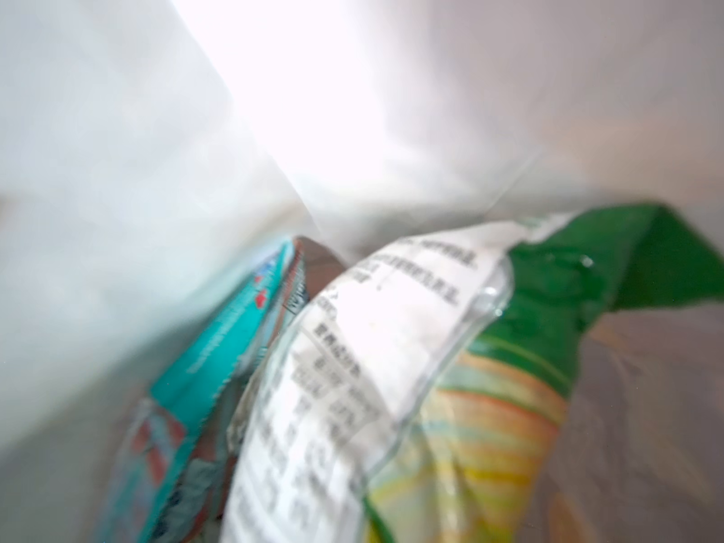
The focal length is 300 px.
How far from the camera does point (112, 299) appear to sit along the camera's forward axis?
0.074 m

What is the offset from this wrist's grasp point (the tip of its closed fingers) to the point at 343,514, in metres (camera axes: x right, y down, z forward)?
(0.000, -0.006, -0.041)

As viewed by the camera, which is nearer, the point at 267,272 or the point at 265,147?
the point at 265,147

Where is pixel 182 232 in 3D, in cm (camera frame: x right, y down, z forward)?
(-4.5, -0.9, 7.5)

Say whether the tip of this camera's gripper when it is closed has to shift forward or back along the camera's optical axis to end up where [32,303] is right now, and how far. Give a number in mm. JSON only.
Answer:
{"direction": "back", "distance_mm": 37}

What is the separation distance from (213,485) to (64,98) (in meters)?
0.128

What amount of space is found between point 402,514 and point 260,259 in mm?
93

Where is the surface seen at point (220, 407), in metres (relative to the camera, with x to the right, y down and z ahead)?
(-0.056, 0.049, 0.120)

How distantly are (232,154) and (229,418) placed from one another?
0.324 feet

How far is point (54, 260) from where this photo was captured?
58mm

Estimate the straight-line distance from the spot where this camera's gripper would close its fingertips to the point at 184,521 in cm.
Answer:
7.4

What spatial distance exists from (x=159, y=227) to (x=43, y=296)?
0.024 meters

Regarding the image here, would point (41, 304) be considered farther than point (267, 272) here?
No

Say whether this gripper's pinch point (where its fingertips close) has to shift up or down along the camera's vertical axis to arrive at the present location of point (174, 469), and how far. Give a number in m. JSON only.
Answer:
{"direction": "down", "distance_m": 0.019}

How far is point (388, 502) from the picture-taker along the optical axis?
2.18 inches

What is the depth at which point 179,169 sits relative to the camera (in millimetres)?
62

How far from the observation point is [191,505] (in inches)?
4.48

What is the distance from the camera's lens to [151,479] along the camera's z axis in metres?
0.107

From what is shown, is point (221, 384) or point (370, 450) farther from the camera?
point (221, 384)

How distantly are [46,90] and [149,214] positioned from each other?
28 mm

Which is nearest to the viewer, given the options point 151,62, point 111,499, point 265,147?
point 151,62

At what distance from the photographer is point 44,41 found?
0.037 metres

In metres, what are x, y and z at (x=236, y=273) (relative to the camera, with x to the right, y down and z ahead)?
(-0.048, 0.000, 0.114)

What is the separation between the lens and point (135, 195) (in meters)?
0.060

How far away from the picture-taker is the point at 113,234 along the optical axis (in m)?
0.063

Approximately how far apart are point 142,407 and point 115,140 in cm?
9.8

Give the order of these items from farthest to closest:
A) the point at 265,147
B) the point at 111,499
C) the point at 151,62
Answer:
the point at 111,499 > the point at 265,147 > the point at 151,62
